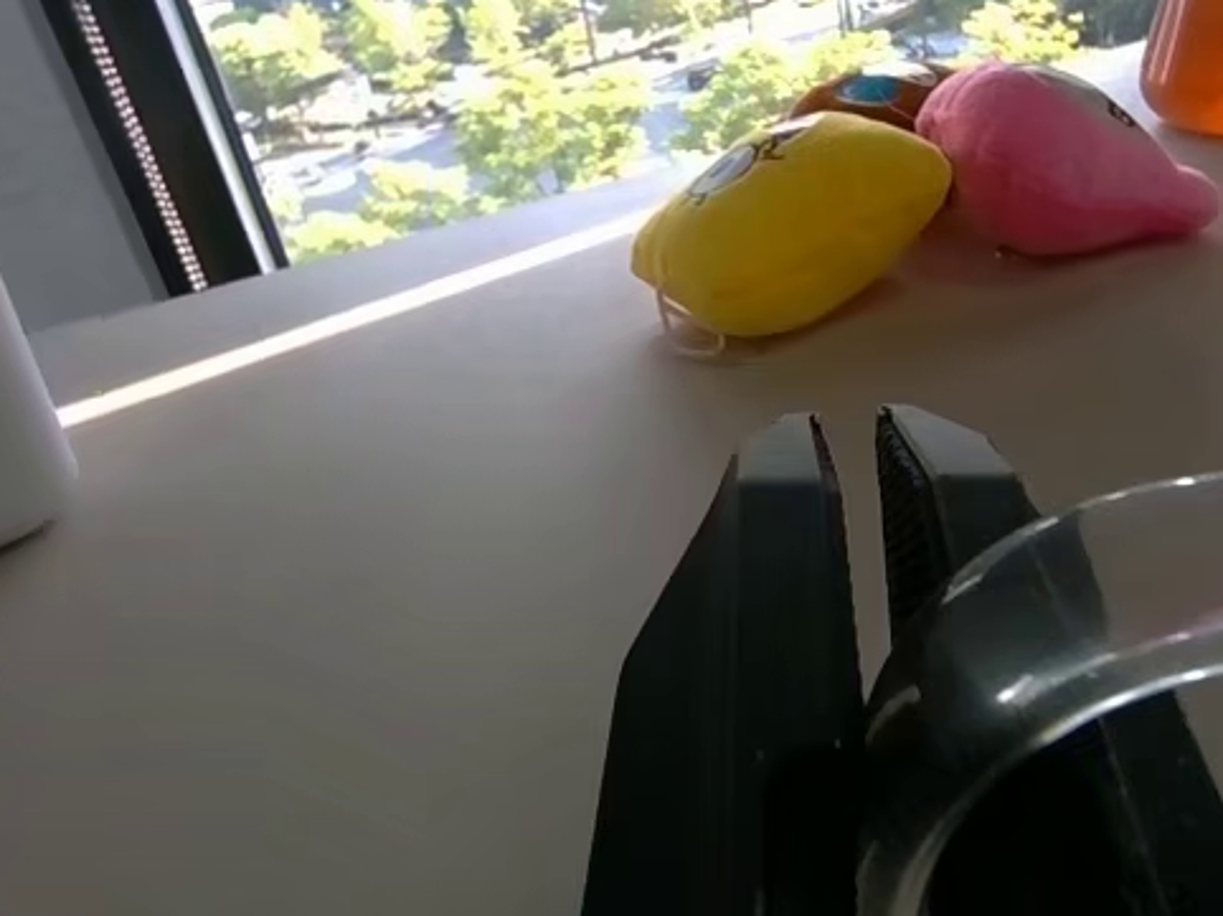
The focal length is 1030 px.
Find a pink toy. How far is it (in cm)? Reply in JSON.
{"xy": [1059, 173], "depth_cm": 29.8}
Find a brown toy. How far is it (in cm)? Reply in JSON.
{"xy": [884, 92], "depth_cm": 35.2}
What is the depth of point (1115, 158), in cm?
30.1
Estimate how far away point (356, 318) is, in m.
0.386
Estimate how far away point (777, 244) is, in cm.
28.4
